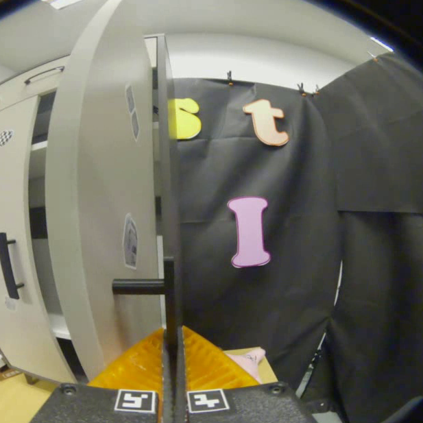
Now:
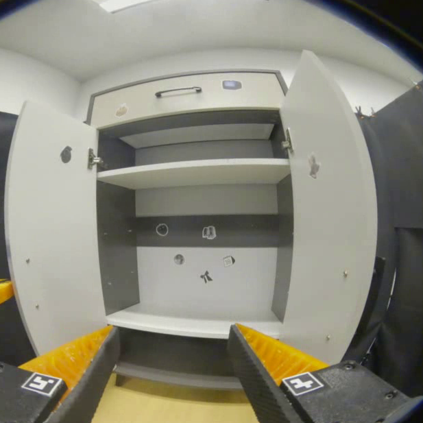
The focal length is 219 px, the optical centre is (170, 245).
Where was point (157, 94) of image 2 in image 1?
[26, 81]
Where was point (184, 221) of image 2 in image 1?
hidden
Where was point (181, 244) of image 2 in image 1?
hidden
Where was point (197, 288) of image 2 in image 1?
hidden
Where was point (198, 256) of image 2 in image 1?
hidden
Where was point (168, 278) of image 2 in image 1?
hidden
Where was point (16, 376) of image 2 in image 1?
on the gripper
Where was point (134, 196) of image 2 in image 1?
hidden
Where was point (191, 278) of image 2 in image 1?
hidden
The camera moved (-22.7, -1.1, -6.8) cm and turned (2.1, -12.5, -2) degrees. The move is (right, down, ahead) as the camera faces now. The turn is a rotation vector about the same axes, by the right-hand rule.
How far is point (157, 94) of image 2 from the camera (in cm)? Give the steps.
Same point in image 1: (26, 81)
Lens distortion: too large to triangulate
Depth: about 44.0 cm
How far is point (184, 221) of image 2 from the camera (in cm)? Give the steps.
Same point in image 1: hidden, so can't triangulate
Depth: about 80.7 cm
